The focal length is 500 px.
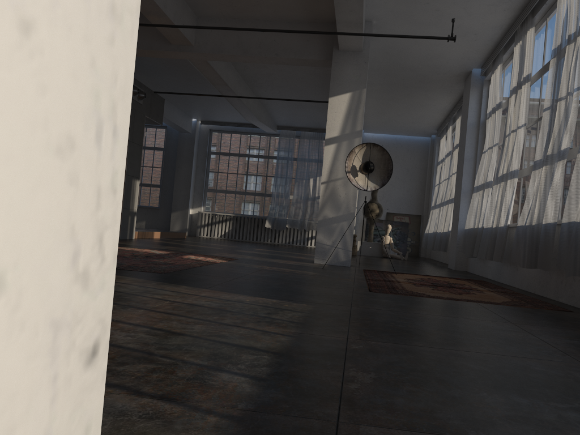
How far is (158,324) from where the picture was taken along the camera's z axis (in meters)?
2.37

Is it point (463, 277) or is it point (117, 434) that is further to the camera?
point (463, 277)

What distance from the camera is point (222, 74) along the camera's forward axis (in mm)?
10257

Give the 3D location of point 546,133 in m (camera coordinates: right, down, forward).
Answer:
(2.83, -1.13, 6.02)

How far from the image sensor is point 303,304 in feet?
11.3

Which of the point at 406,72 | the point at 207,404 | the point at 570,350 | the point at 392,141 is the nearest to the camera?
the point at 207,404

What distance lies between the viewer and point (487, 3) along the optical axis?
23.5 ft

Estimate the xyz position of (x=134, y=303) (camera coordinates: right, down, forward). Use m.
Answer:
(-1.01, 0.43, 2.87)

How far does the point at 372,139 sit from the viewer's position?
16.9m

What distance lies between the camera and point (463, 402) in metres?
1.60

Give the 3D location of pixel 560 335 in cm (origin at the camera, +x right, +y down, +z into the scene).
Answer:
(155, 66, 311)

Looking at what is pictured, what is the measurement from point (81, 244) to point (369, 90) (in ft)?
39.9

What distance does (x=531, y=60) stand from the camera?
700 centimetres

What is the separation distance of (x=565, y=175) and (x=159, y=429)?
18.7 feet

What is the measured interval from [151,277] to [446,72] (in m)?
8.09

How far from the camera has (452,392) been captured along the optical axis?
5.56ft

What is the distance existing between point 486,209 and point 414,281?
3.20 m

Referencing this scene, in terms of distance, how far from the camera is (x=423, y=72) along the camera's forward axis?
10.3 metres

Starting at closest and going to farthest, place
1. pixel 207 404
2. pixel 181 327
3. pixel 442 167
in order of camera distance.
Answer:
pixel 207 404 → pixel 181 327 → pixel 442 167

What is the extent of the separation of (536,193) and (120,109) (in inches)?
242

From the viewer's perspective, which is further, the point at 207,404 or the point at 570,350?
the point at 570,350

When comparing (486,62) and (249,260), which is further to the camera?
(486,62)

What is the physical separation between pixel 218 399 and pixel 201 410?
10 centimetres
